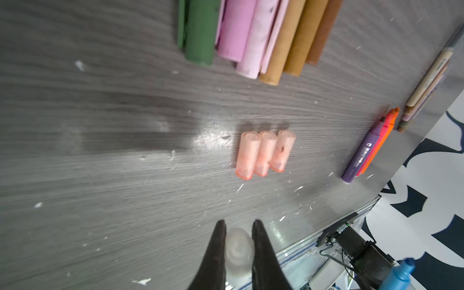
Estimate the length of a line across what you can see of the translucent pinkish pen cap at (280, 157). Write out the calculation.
Actual size: about 3.8 cm
Opposite edges: (277, 172), (288, 130)
Size in pixels = sqrt((288 - 277)^2 + (172 - 130)^2) = 43 px
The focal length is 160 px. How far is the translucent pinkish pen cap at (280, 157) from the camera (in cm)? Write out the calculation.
Distance = focal length * actual size / size in pixels = 160 * 3.8 / 43 = 14.1 cm
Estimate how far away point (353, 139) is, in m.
0.241
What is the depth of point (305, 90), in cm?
13.8
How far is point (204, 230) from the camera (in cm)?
16.6
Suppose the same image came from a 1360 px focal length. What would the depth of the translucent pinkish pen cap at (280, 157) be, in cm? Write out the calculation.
Distance = focal length * actual size / size in pixels = 1360 * 3.8 / 43 = 120.2 cm
